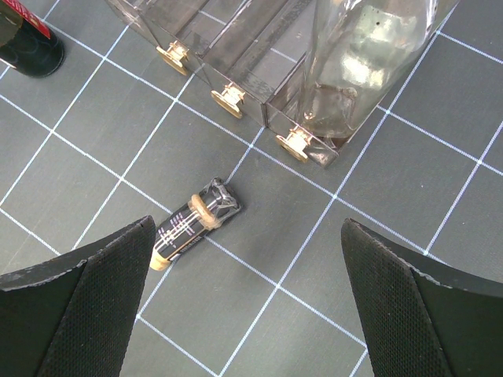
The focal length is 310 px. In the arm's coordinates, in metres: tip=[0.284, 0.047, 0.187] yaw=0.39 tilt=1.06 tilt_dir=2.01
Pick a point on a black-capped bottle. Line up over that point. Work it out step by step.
Black-capped bottle: pixel (32, 49)
Spot straight below the gripper: (264, 237)
Error right in the image ≈ -0.253 m
Error up in the image ≈ 0.202 m
Image right, in the arm's axes = (cos(yaw), sin(yaw)) = (cos(0.39), sin(0.39)) = (0.925, 0.380)
Image up, in the arm's axes = (-sin(yaw), cos(yaw)) = (-0.380, 0.925)
Move = error right × image right + error up × image up = -0.253 × (0.925, 0.380) + 0.202 × (-0.380, 0.925) = (-0.311, 0.091) m
Target = tip + move = (0.284, 0.047) + (-0.311, 0.091) = (-0.027, 0.138) m
Distance to move = √((-0.311)² + 0.091²) = 0.324 m
Already lined up (within 0.02 m)? 0.324 ≥ 0.02, so no
